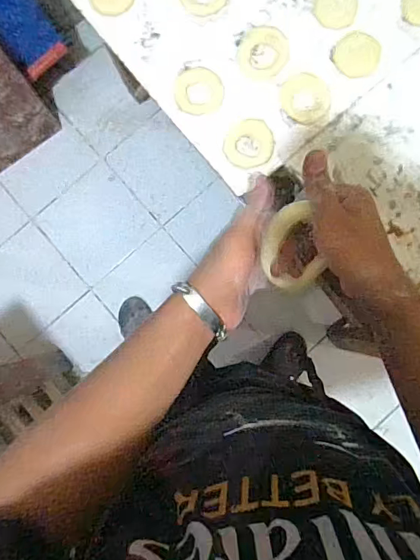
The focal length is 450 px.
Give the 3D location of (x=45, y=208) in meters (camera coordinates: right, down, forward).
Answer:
(-0.552, -0.242, 1.517)

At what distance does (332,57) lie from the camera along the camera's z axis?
0.637 meters

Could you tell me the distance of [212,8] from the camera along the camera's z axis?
65.3cm

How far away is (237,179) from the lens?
62.5 cm

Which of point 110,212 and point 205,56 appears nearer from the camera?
point 205,56

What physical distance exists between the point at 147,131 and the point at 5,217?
0.552m

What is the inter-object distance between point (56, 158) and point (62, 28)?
396mm

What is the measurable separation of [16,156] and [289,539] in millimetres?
1549

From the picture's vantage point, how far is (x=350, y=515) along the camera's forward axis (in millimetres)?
255

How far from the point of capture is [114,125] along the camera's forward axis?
1511mm

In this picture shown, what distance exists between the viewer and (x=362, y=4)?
64.6 cm

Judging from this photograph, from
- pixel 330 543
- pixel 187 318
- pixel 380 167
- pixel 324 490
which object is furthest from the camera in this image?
pixel 380 167

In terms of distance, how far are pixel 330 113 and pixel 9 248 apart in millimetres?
1225

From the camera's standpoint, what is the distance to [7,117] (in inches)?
53.51

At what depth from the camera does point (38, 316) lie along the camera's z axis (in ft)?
5.003

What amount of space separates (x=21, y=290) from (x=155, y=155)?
24.96 inches

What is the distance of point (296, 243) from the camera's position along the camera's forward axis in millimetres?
405

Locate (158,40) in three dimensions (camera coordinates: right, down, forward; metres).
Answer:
(-0.076, -0.359, 0.657)

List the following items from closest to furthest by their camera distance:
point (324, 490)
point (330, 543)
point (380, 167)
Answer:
point (330, 543) < point (324, 490) < point (380, 167)

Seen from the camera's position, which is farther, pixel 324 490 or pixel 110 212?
pixel 110 212

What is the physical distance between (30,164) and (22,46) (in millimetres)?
406

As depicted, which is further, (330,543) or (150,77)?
(150,77)

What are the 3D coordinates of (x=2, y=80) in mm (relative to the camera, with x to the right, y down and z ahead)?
(-578, -560, 1251)
